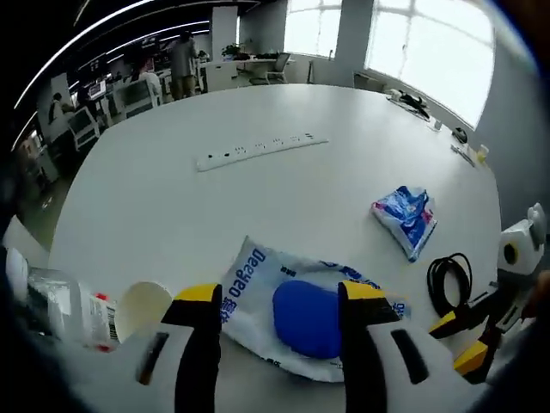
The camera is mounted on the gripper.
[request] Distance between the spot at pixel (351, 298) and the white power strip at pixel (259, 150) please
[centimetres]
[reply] 31.7
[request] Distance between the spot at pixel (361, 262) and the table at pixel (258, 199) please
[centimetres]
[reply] 16.8
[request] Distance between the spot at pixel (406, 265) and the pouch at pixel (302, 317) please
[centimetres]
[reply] 16.7
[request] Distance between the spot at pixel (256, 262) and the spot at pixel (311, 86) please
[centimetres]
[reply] 96.3
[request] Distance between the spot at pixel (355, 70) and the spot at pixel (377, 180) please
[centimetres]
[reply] 283.1
